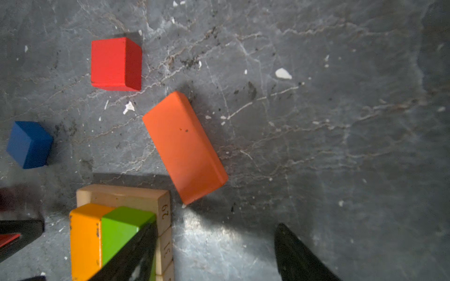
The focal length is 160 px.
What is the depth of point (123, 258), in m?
0.067
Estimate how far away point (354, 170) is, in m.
0.084
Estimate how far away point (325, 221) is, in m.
0.089
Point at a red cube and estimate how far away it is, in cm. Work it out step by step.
Pixel: (116, 55)
Endpoints: (91, 63), (141, 64)
Apparent size = sqrt((141 - 91)**2 + (64 - 63)**2) = 50 px
Actual size ~ 3.3 cm
Depth = focal length * actual size / apparent size = 160 * 3.3 / 50 = 10.6 cm
